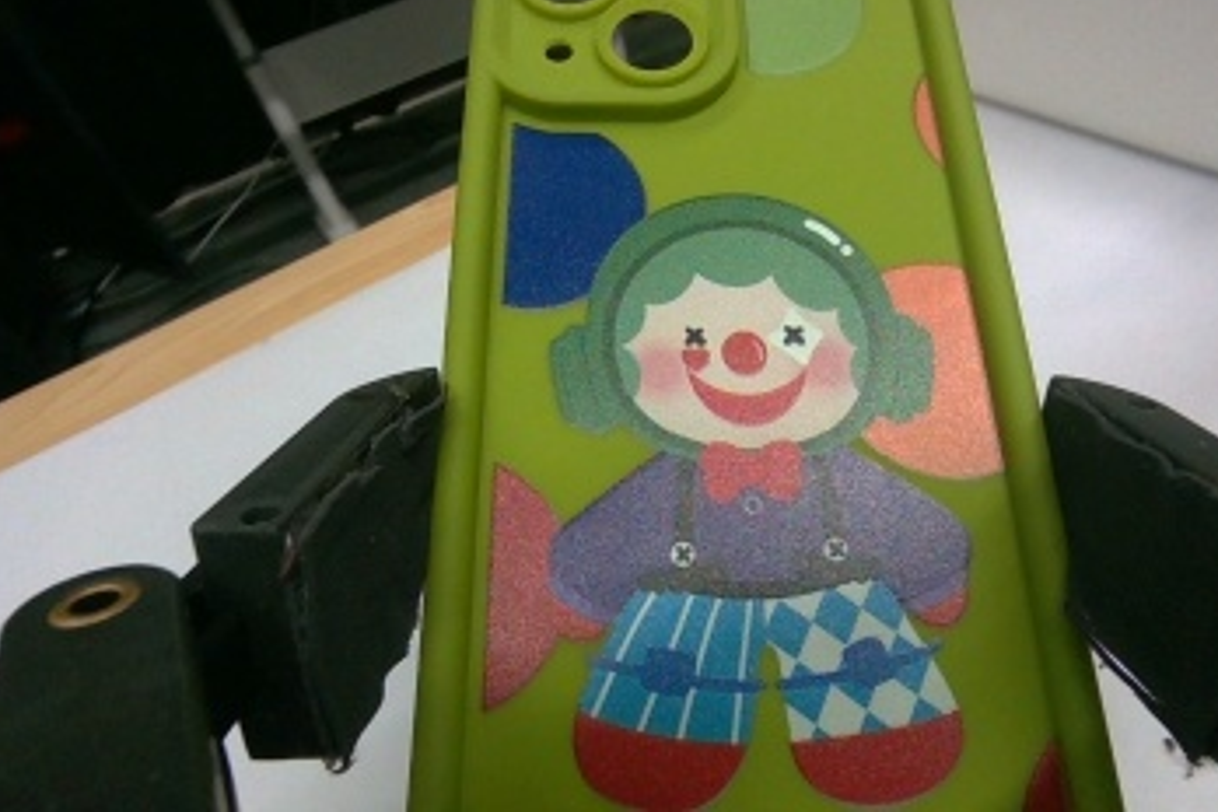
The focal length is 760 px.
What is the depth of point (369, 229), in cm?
46.2
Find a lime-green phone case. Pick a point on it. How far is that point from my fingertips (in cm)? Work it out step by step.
Where the fingertips would meet: at (733, 443), depth ≈ 11.4 cm
Lime-green phone case: at (747, 628), depth ≈ 7.9 cm
Forward = object depth - fingertip depth = 7.9 - 11.4 = -3.5 cm
Right of the fingertips ≈ -0.1 cm
Down from the fingertips ≈ 1.7 cm
Distance = sqrt(forward^2 + right^2 + down^2) = sqrt((-3.5)^2 + (-0.1)^2 + 1.7^2) = 3.9 cm
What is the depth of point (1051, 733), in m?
0.080
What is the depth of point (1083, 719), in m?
0.078
